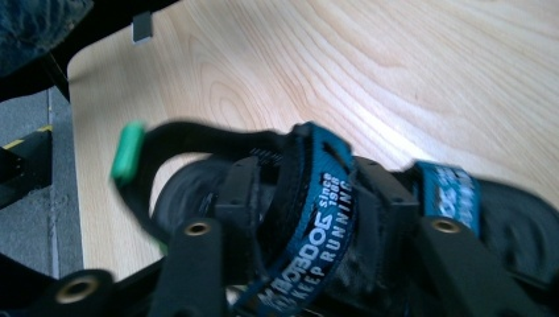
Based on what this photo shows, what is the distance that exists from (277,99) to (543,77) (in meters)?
0.17

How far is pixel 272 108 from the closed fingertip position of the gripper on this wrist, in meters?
0.11

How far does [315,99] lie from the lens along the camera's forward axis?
21.1 centimetres

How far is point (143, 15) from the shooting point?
12.37 inches

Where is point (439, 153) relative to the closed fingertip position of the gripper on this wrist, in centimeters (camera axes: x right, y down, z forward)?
(8.8, -0.9, 6.0)

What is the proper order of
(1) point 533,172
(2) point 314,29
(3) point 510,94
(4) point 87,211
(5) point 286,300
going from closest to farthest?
(5) point 286,300, (1) point 533,172, (3) point 510,94, (4) point 87,211, (2) point 314,29

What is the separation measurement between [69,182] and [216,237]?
1.31 meters

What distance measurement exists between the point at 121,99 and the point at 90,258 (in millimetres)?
139

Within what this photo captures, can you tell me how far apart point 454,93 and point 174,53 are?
239 mm

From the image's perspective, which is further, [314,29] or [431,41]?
[314,29]

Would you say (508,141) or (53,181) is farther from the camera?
(53,181)

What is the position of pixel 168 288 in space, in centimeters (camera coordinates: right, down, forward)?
(-1.9, 2.2, 4.9)

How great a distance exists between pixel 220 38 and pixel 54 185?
119.7cm

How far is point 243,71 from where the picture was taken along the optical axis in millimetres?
241

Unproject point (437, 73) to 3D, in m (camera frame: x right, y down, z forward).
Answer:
(0.112, -0.060, 0.201)

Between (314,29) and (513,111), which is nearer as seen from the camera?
(513,111)

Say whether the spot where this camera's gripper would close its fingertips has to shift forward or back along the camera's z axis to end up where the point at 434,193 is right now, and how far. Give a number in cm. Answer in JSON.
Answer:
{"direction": "back", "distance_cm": 2.1}

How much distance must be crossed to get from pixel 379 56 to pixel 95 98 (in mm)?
254

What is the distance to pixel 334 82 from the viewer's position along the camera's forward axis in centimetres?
21.6

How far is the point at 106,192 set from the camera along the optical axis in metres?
0.21

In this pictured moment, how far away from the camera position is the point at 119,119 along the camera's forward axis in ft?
0.80

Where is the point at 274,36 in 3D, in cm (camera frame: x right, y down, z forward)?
(-0.4, -10.9, 25.6)

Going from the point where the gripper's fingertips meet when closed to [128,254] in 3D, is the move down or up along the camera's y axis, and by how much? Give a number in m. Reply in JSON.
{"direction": "down", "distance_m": 0.055}

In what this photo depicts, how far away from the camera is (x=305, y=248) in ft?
0.26

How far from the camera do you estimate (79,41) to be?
1.074 feet

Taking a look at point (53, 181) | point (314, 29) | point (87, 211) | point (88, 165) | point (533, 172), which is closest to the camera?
point (533, 172)

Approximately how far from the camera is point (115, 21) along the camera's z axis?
0.33 meters
